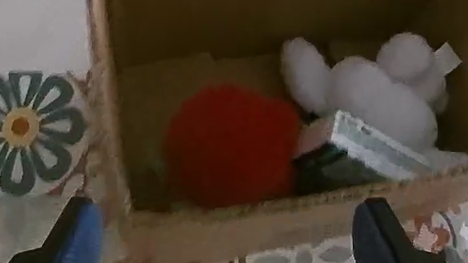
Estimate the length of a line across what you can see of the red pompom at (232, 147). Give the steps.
Real span: about 6.9 cm
Edge pixels: (166, 139), (293, 155)
Span in the image = sqrt((293 - 166)^2 + (155 - 139)^2) = 128 px
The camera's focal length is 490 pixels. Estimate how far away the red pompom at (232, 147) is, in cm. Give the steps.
Distance = focal length * real span / span in the image = 490 * 6.9 / 128 = 26.4 cm
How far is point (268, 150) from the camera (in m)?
0.26
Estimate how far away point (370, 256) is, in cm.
10.0
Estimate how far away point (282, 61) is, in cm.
32.8
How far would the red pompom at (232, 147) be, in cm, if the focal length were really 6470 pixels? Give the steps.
Distance = focal length * real span / span in the image = 6470 * 6.9 / 128 = 348.8 cm
